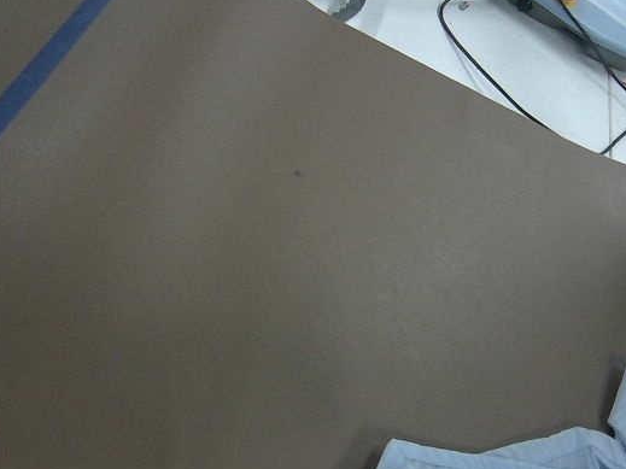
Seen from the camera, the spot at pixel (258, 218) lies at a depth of 0.251 meters.
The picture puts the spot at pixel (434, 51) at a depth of 0.522 meters.
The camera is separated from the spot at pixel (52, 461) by 0.183 meters.
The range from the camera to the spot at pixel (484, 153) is 0.322 meters.
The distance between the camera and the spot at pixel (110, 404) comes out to 0.197 meters.
